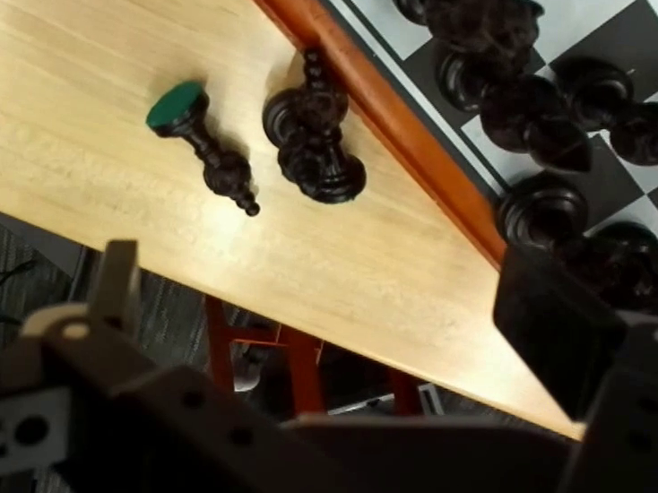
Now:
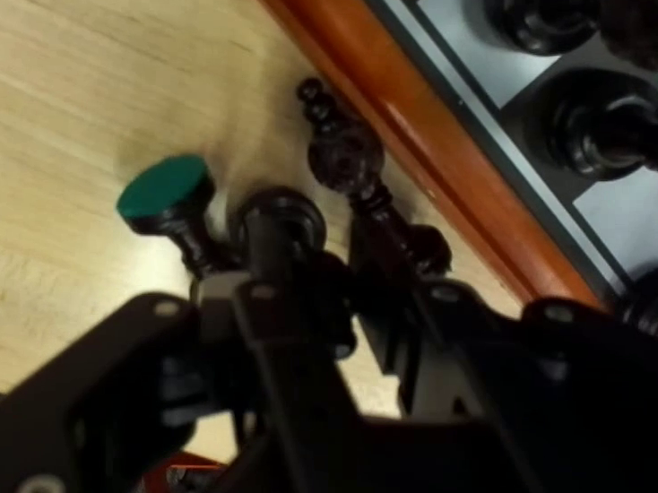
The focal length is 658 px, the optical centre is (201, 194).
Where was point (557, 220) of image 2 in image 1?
[449, 140]
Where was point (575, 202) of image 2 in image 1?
[463, 127]
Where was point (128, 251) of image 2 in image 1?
[155, 149]
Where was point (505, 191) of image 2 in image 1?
[410, 118]
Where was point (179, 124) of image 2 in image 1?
[186, 63]
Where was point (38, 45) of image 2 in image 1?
[91, 8]
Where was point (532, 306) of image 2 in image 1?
on the gripper
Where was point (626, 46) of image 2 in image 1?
[435, 34]
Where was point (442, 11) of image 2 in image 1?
out of view
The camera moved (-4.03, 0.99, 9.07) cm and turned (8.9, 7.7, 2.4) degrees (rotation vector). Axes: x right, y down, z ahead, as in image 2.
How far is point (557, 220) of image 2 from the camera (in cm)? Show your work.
In image 1: (449, 140)
Lens distortion: small
Corrected for the turn = (449, 140) rotated by (-8.9, -7.7, -2.4) degrees = (352, 235)
Shift in x = 352 - 557 = -205 px
Pixels from centre = 352 - 201 = 151 px
Depth = (focal length · move right - pixels from centre · move ahead) / shift = (658 · (-4.03) - 151 · 9.07) / (-205) = (-2651.74 - 1369.57) / (-205) = -4021.31 / (-205) = 19.6 cm
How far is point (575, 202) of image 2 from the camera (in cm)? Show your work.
In image 1: (463, 127)
Lens distortion: small
Corrected for the turn = (463, 127) rotated by (-8.9, -7.7, -2.4) degrees = (363, 222)
Shift in x = 363 - 575 = -212 px
Pixels from centre = 363 - 201 = 162 px
Depth = (focal length · move right - pixels from centre · move ahead) / shift = (658 · (-4.03) - 162 · 9.07) / (-212) = (-2651.74 - 1469.34) / (-212) = -4121.08 / (-212) = 19.4 cm
